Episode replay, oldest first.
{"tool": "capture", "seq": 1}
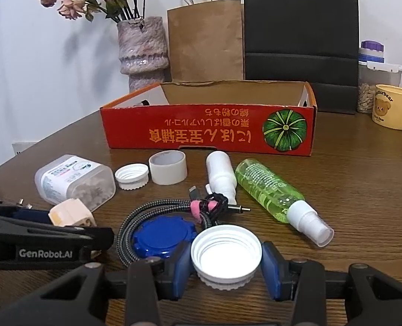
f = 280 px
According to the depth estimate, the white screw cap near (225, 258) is 5 inches from the camera.
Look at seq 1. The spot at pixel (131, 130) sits 17 inches from the camera.
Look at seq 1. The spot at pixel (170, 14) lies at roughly 27 inches from the camera.
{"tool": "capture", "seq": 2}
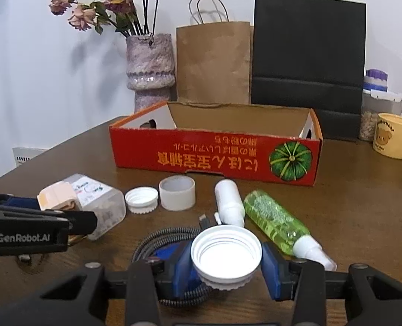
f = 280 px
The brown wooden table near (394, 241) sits 10 inches from the camera.
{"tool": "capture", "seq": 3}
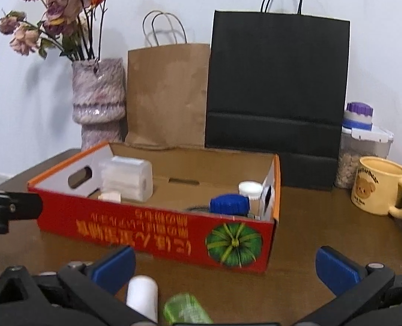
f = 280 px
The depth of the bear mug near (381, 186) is 15 inches.
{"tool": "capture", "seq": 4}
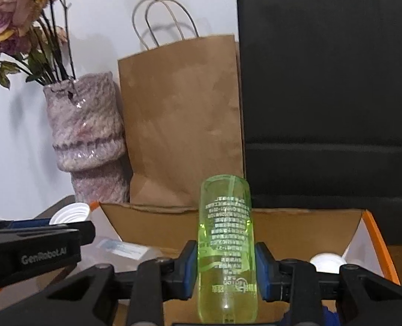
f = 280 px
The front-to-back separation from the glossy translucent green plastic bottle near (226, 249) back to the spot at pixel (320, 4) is 5 inches.
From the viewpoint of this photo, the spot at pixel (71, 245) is 5 inches away.
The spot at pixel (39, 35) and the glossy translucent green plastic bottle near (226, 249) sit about 16 inches from each other.
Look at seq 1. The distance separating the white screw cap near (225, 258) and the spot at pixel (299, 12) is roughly 22 inches.
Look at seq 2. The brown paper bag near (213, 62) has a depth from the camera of 27 inches.
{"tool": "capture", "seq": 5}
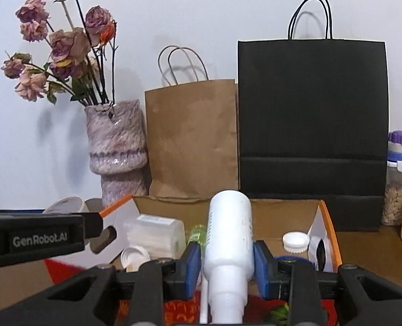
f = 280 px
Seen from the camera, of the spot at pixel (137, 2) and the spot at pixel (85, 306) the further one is the spot at pixel (137, 2).
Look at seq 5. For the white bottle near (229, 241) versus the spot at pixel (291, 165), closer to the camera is the white bottle near (229, 241).
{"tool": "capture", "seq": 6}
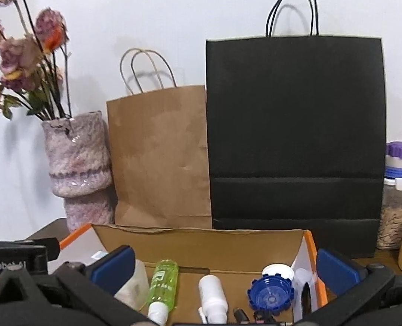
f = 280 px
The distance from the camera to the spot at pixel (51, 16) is 14 inches.
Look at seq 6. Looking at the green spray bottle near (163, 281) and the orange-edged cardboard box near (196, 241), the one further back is the orange-edged cardboard box.
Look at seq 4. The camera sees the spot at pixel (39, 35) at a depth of 14 inches.
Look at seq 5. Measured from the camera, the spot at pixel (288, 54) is 16 inches away.
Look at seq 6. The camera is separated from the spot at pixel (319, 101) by 13 inches.
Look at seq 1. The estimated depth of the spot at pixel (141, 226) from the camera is 9 inches.
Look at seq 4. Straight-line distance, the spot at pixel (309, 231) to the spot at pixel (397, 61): 8 inches.
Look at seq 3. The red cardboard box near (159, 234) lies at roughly 12 inches from the camera.
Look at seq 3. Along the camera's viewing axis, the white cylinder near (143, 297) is 9 inches out.
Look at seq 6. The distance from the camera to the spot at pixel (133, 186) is 20 inches.
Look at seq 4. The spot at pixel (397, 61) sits 9 inches from the camera.
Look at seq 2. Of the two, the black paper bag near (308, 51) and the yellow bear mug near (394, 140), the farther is the black paper bag.
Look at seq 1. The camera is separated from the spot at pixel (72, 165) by 12 inches.
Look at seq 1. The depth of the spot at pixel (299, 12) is 20 inches.
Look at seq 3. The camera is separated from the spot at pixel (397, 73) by 19 inches.
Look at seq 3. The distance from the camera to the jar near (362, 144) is 18 inches.
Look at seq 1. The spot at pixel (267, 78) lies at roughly 23 inches from the camera.
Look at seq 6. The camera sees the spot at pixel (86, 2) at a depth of 20 inches.
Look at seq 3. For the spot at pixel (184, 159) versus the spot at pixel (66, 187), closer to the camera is the spot at pixel (66, 187).
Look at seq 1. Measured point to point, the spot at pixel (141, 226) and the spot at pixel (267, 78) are 19 inches apart.
